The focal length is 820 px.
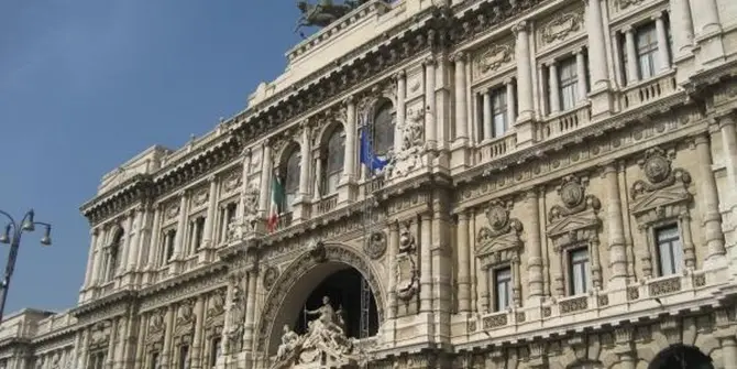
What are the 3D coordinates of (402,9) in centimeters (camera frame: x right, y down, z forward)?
(116, -603, 2825)

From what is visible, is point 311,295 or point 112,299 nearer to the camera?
point 311,295

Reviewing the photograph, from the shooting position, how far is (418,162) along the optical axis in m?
24.8

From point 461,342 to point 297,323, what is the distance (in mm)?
8540

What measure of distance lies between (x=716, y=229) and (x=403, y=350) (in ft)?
29.5

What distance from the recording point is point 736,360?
55.2 feet

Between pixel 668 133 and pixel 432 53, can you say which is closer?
pixel 668 133

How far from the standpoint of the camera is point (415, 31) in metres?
26.5

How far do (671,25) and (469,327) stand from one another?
9.47 metres

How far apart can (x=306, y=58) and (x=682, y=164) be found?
16971mm

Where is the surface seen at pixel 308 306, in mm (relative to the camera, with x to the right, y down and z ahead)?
(-2173, 4425, 29688)

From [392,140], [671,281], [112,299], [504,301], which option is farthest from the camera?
[112,299]

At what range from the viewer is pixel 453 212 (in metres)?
24.2

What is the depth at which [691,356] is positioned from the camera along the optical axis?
1819cm

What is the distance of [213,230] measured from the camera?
3459 cm

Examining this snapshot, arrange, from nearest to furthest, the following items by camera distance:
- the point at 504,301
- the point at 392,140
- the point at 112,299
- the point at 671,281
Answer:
1. the point at 671,281
2. the point at 504,301
3. the point at 392,140
4. the point at 112,299

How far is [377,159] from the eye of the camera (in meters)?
26.8

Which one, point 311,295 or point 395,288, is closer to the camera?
point 395,288

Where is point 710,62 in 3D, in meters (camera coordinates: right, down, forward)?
(7.81, -2.79, 18.73)

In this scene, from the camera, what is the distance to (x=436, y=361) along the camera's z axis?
73.4ft

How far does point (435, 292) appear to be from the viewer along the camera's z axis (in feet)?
75.6

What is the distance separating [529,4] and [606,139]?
18.0ft

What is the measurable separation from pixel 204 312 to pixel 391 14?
14127mm
